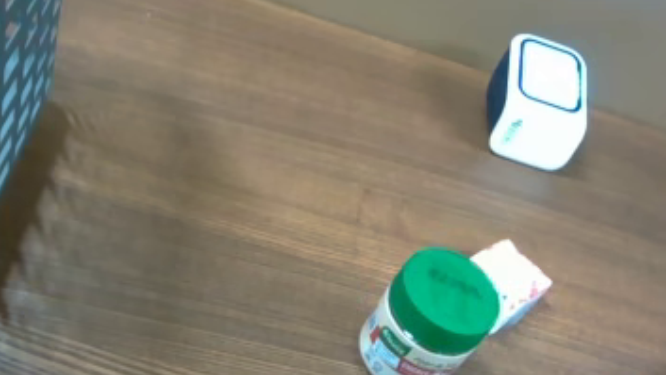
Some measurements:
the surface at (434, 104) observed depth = 27 inches
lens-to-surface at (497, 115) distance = 26 inches
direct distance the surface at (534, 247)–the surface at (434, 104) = 8 inches
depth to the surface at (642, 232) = 25 inches
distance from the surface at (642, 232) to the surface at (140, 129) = 20 inches
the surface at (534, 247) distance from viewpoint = 23 inches
